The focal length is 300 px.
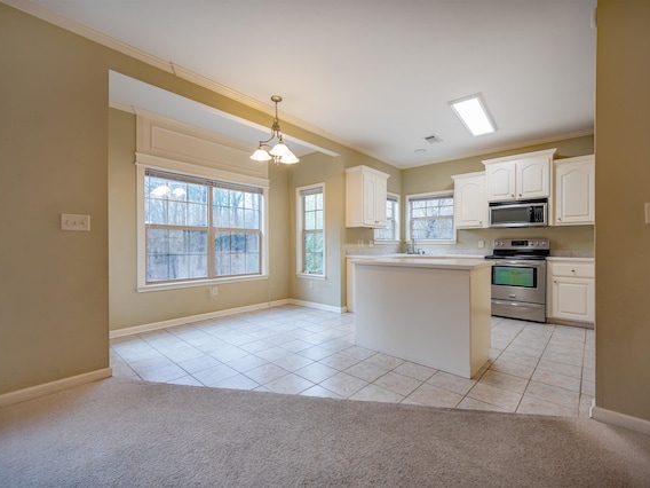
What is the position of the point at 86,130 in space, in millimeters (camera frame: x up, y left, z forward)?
(877, 1839, 2260)

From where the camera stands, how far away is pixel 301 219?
532cm

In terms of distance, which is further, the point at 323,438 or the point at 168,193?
the point at 168,193

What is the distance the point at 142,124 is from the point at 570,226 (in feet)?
19.4

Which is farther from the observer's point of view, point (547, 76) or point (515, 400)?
point (547, 76)

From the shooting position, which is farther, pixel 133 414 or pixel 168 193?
pixel 168 193

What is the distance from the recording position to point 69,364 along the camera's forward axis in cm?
218

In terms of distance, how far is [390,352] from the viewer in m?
2.91

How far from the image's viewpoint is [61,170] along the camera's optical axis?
215 centimetres

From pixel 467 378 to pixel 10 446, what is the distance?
9.70ft

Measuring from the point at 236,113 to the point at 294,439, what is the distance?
10.0 ft

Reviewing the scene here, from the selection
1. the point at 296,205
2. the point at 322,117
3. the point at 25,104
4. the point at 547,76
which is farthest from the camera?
the point at 296,205

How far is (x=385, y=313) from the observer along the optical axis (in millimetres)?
2958

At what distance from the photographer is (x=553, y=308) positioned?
4.04 metres

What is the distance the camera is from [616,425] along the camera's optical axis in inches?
69.0

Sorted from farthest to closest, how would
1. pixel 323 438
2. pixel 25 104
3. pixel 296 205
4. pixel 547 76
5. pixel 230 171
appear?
pixel 296 205, pixel 230 171, pixel 547 76, pixel 25 104, pixel 323 438

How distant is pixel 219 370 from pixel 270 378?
1.62 ft

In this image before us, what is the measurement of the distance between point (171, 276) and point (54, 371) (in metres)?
1.89

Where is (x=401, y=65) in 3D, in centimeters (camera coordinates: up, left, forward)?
(162, -69, 269)

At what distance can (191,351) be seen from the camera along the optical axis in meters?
3.00

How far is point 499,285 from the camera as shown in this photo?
441 cm

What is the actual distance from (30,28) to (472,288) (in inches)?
148

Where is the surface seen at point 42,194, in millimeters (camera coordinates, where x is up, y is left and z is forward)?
(353, 2001, 2077)
